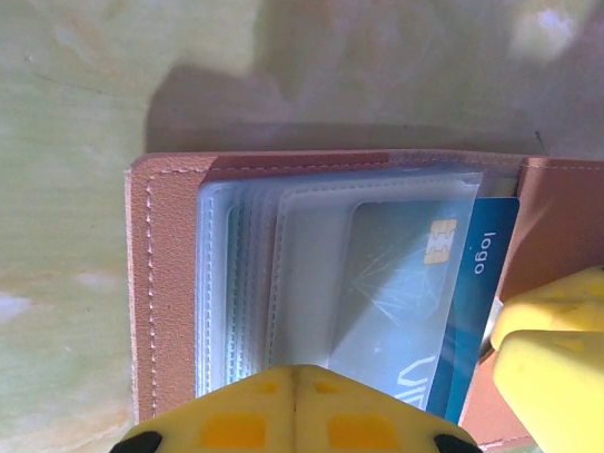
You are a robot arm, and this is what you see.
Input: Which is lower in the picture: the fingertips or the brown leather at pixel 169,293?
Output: the fingertips
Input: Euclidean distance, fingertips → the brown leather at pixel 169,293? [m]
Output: 0.032 m
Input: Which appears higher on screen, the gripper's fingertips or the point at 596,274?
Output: the point at 596,274
